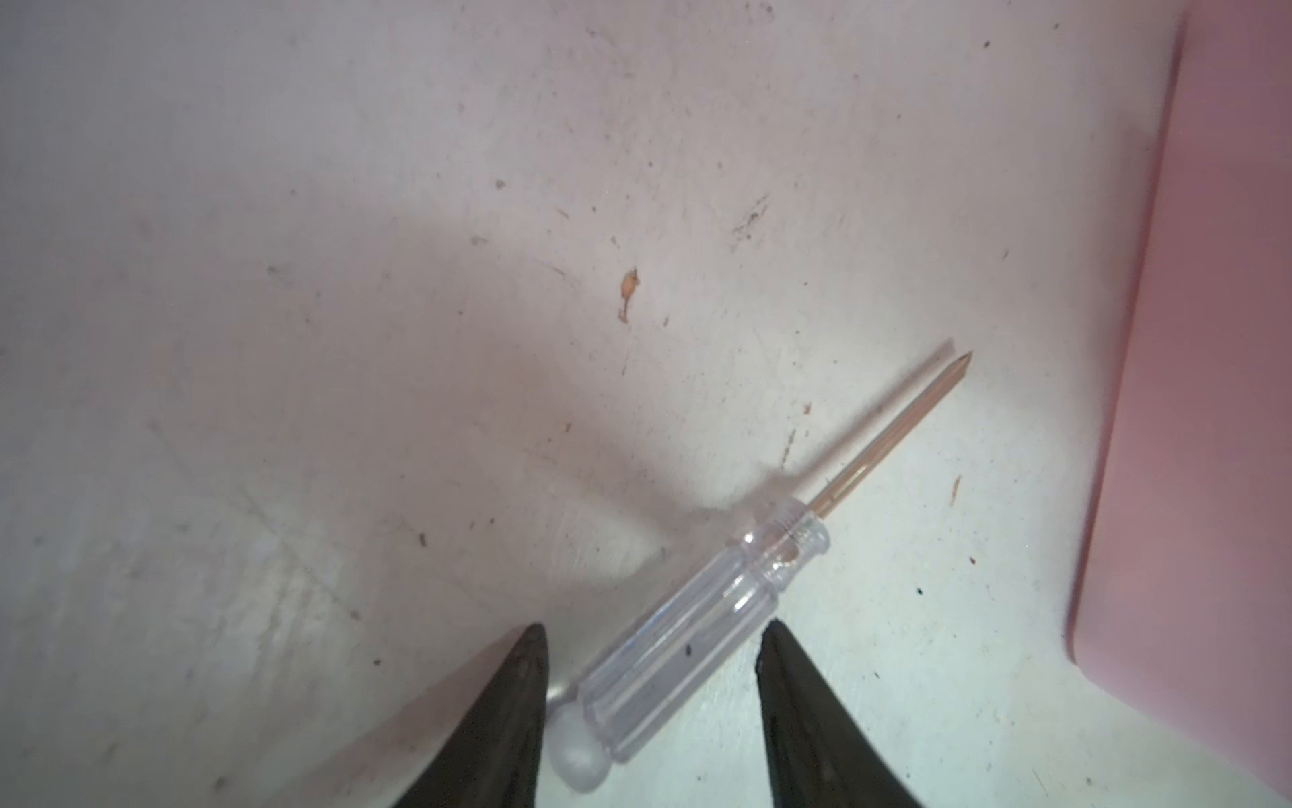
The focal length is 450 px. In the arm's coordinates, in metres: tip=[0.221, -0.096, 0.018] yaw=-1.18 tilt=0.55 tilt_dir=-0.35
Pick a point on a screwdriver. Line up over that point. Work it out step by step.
Screwdriver: at (612, 711)
Going straight down, the gripper lands at: (627, 628)
Gap right in the picture ≈ -0.004 m
Gap up in the picture ≈ -0.018 m
Picture right, in the arm's axes = (cos(yaw), sin(yaw)) = (cos(-1.18), sin(-1.18)) = (0.381, -0.925)
Picture up, in the arm's axes = (-sin(yaw), cos(yaw)) = (0.925, 0.381)
Move = gap right × picture right + gap up × picture up = -0.004 × (0.381, -0.925) + (-0.018) × (0.925, 0.381) = (-0.018, -0.003) m
New position = tip + move = (0.221, -0.096) + (-0.018, -0.003) = (0.203, -0.099) m
Length of the move = √((-0.018)² + (-0.003)²) = 0.018 m
Lined up before the move (within 0.02 m)? 0.018 < 0.02, so yes
